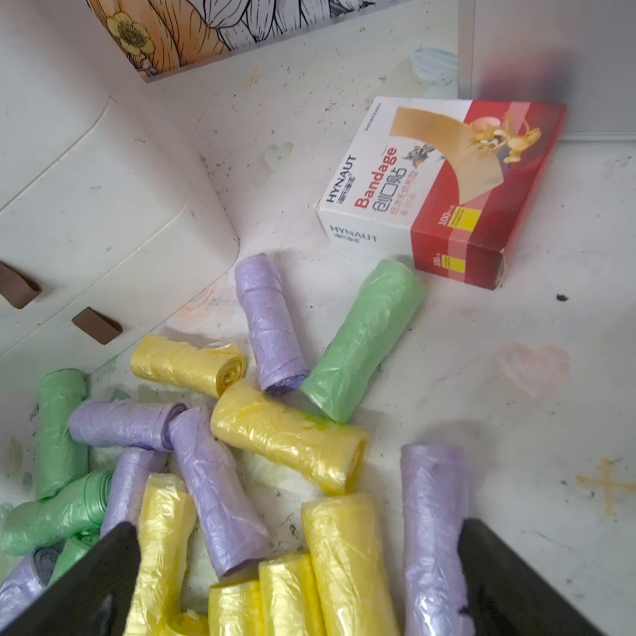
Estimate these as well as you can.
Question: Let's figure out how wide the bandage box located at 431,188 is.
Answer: About 0.131 m.

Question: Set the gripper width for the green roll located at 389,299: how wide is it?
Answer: The green roll located at 389,299: about 0.035 m.

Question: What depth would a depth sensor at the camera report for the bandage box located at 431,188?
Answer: About 0.237 m from the camera.

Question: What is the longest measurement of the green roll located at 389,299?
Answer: Estimated 0.104 m.

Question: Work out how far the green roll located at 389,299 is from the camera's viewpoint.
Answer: The green roll located at 389,299 sits about 0.234 m away.

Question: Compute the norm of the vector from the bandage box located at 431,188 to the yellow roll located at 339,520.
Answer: Around 0.202 m, point to point.

